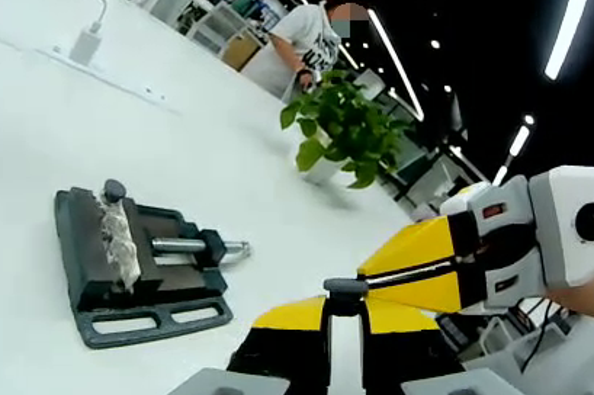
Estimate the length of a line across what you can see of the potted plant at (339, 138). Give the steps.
Physical size ≈ 24.8 cm
Edges: (311, 174), (370, 100)
Apparent size = sqrt((370 - 311)^2 + (174 - 100)^2) = 95 px
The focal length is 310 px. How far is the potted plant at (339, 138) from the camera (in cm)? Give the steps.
Depth = focal length * physical size / apparent size = 310 * 24.8 / 95 = 80.9 cm
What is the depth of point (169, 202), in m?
0.314
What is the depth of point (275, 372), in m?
0.063
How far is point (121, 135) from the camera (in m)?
0.315
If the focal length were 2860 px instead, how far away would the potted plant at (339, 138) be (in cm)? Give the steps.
Depth = focal length * physical size / apparent size = 2860 * 24.8 / 95 = 746.6 cm
